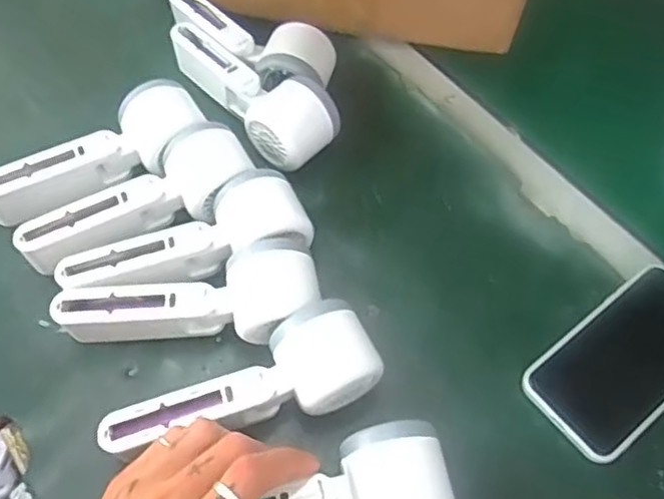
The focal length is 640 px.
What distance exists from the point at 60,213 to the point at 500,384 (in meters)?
0.319

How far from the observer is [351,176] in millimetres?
514

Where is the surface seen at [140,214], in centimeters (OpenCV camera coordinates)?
(-13.4, -2.4, 45.4)

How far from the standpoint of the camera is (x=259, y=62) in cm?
52.2

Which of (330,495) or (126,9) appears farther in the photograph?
(126,9)

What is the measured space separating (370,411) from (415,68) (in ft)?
1.029

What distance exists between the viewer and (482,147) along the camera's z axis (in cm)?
54.0

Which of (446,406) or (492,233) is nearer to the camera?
(446,406)

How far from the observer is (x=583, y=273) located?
0.476 metres

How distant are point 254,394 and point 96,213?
17.1 cm

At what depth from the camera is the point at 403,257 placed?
48.5 cm

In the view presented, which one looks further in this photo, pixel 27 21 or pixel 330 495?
pixel 27 21

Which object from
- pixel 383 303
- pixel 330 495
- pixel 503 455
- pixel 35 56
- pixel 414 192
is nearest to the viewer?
pixel 330 495

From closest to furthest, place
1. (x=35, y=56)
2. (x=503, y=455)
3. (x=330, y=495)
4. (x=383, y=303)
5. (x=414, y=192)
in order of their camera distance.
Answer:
(x=330, y=495)
(x=503, y=455)
(x=383, y=303)
(x=414, y=192)
(x=35, y=56)

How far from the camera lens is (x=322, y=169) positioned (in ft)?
1.675

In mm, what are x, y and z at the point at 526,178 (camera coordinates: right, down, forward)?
(159, -58, 526)

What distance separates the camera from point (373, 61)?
564 millimetres

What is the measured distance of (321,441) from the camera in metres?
0.410

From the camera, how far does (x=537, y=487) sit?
0.399 metres

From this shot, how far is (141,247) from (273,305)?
9.9 cm

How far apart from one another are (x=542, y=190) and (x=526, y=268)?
7.7cm

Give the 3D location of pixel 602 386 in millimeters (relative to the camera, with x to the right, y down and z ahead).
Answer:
(185, 94, 440)

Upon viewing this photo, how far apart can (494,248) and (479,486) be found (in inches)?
6.98
